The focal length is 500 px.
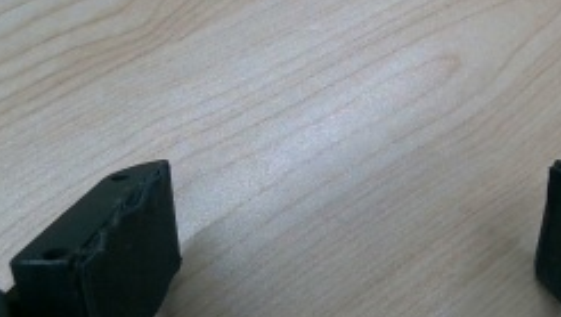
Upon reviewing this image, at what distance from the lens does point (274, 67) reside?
0.131m

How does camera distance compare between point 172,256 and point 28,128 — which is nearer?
point 172,256

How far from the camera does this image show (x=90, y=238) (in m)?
0.070

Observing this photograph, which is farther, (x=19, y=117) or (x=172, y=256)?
(x=19, y=117)

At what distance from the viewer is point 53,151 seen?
0.412 ft

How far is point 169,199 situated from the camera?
9.4 cm

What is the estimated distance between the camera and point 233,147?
0.403 ft

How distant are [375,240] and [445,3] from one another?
0.229ft

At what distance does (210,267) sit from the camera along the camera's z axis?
0.111 meters

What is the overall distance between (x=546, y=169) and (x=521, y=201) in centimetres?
1.1

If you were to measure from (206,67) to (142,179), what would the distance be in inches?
2.05

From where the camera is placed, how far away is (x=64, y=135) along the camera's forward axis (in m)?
0.127

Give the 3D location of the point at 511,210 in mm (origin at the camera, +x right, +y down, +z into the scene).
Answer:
(55, 12, 112)

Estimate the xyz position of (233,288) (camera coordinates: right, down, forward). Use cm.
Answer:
(-1.0, 2.9, 10.9)

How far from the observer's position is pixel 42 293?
66mm

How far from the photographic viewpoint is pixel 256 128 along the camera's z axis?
0.408 ft

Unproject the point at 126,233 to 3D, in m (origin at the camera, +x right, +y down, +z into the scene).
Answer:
(-0.024, 0.012, 0.078)

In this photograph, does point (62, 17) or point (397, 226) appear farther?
point (62, 17)

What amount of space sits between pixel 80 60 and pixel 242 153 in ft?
0.169

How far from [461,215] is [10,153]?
4.32 inches
